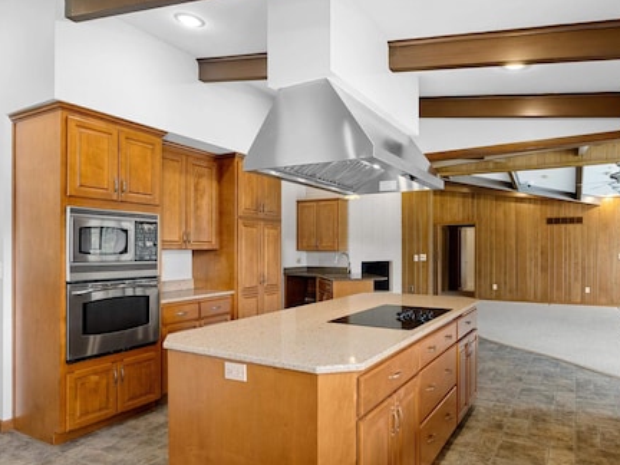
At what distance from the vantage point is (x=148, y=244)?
3671 millimetres

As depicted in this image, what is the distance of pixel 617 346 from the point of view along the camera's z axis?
19.9 ft

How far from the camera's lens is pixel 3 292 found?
11.3 feet

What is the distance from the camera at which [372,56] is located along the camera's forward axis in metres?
2.90

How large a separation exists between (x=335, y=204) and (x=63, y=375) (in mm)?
4438

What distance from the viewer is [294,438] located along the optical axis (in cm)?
175

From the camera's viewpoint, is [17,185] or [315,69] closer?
[315,69]

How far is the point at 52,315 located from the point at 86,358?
15.1 inches

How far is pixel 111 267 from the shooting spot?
3.44 metres

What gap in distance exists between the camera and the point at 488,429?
10.8ft

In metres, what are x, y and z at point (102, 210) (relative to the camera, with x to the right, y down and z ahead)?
(-1.50, -0.16, 3.40)

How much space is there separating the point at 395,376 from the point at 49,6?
3.21 meters

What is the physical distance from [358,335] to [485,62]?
2.01 m

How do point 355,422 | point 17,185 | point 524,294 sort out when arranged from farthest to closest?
point 524,294 > point 17,185 > point 355,422

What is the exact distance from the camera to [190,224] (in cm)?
446

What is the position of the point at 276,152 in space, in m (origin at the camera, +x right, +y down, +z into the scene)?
(-0.18, -0.43, 2.54)

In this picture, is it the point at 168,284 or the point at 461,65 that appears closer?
the point at 461,65

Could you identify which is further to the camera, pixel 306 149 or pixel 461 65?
pixel 461 65

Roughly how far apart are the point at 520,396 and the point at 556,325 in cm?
453

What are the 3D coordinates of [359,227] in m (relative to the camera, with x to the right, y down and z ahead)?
(0.82, -0.08, 7.51)

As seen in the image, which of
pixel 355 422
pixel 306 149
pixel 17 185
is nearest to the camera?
pixel 355 422

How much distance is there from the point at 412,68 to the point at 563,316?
301 inches

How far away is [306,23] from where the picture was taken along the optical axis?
2559 millimetres
